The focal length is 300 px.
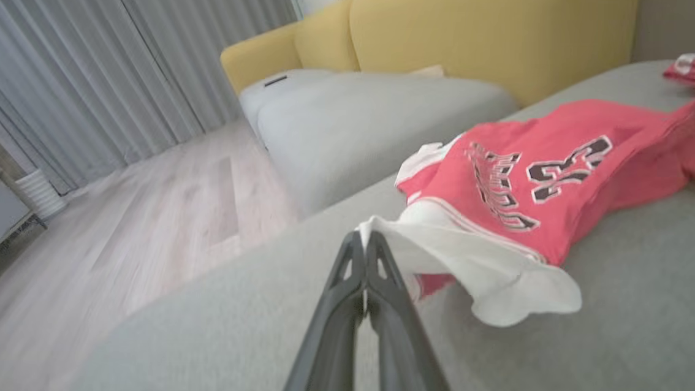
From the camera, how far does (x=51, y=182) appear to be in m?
3.08

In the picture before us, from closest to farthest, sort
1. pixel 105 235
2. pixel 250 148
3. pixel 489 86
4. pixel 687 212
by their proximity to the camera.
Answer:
1. pixel 687 212
2. pixel 489 86
3. pixel 105 235
4. pixel 250 148

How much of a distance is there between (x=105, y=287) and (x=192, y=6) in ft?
9.59

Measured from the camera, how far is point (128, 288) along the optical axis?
1152 mm

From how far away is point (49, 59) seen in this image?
278.9 centimetres

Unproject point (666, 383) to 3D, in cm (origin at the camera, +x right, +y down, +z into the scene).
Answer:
(17.6, 10.3, 14.0)

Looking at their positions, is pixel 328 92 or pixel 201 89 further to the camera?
pixel 201 89

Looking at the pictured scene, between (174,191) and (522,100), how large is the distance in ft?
6.58

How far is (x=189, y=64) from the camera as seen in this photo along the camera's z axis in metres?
3.19

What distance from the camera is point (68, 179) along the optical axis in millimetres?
3137

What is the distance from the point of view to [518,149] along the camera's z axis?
35.0 cm

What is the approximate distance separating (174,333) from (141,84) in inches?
141.57

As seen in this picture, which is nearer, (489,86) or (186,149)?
(489,86)

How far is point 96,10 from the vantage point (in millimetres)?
2797

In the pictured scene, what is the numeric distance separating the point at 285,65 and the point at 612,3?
241.7 cm

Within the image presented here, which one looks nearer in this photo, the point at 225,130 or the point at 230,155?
the point at 230,155

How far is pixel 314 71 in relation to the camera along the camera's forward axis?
1.98 meters

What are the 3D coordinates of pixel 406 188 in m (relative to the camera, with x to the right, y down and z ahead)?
(0.075, -0.009, 0.380)

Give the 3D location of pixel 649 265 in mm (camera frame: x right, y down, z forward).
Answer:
(216, 49, 193)

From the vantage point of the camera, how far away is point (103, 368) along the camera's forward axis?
31.2cm

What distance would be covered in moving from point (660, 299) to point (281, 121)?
1048 millimetres

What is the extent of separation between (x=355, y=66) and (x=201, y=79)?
7.637 feet

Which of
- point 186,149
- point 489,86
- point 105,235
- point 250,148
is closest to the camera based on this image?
point 489,86
